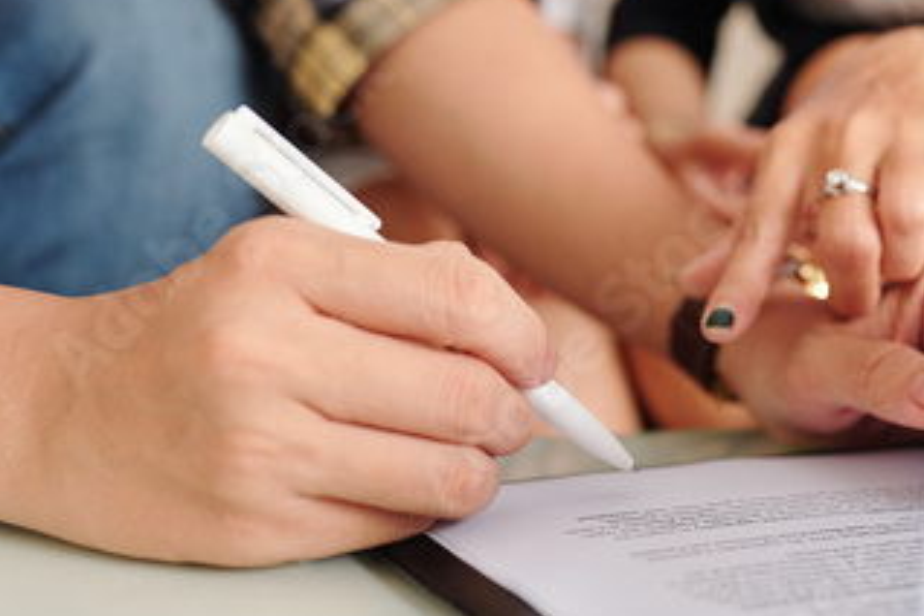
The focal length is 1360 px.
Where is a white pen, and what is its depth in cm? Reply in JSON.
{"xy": [353, 216], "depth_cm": 33.6}
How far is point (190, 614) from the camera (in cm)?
30.6
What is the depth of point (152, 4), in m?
0.500
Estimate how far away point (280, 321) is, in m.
0.308
